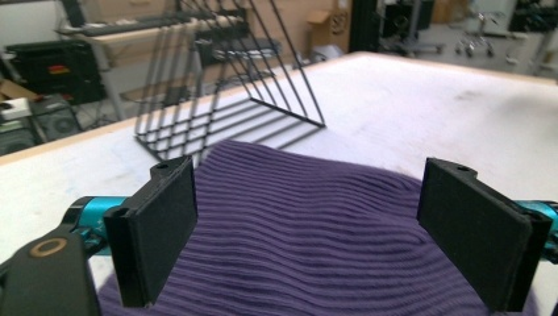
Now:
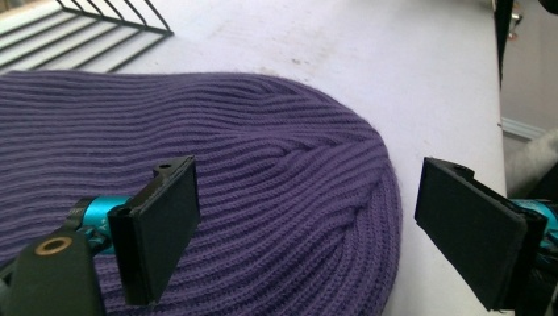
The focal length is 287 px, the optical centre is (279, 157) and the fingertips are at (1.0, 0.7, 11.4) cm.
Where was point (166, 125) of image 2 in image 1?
[325, 198]
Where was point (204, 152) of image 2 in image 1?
[353, 225]
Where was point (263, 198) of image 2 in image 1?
[400, 275]
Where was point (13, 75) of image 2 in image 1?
[227, 142]
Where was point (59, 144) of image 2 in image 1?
[253, 194]
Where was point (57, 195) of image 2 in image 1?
[249, 233]
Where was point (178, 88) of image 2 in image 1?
[335, 172]
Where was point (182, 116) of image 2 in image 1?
[338, 194]
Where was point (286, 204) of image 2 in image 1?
[420, 286]
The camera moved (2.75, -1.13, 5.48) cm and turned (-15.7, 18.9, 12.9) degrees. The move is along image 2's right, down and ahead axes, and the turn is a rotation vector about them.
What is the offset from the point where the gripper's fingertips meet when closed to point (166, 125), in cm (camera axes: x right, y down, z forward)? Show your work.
Match in image 1: (325, 198)
Lens distortion: small
With the camera's turn undone = (325, 198) rotated by (15.7, -18.9, -12.9) degrees = (229, 118)
Shift in x = 229 - 166 = 63 px
Pixels from centre = 229 - 279 = -50 px
Depth = (focal length * move right - pixels from centre * move ahead) / shift = (287 * 2.75 - (-50) * 5.48) / 63 = (789.25 - (-274)) / 63 = 1063.25 / 63 = 16.9 cm
Right of the camera = (x - centre x) * depth / focal length = (166 - 279) * 16.9 / 287 = -6.7 cm
Down from the camera = (y - centre y) * depth / focal length = (125 - 157) * 16.9 / 287 = -1.9 cm
From the fingertips = (right, down, depth) - fingertips = (-6.7, -1.9, 16.9) - (1.0, 0.7, 11.4) = (-7.7, -2.6, 5.5) cm
Would closing now pinch that exact spot? no
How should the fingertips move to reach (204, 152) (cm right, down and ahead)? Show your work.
Match in image 1: (353, 225)
Lens distortion: small
With the camera's turn undone = (353, 225) rotated by (15.7, -18.9, -12.9) degrees = (260, 137)
Shift in x = 260 - 204 = 56 px
Pixels from centre = 260 - 279 = -19 px
Depth = (focal length * move right - pixels from centre * move ahead) / shift = (287 * 2.75 - (-19) * 5.48) / 56 = (789.25 - (-104.12)) / 56 = 893.37 / 56 = 16.0 cm
Right of the camera = (x - centre x) * depth / focal length = (204 - 279) * 16.0 / 287 = -4.2 cm
Down from the camera = (y - centre y) * depth / focal length = (152 - 157) * 16.0 / 287 = -0.3 cm
From the fingertips = (right, down, depth) - fingertips = (-4.2, -0.3, 16.0) - (1.0, 0.7, 11.4) = (-5.2, -1.0, 4.6) cm
Would closing now pinch that exact spot? no
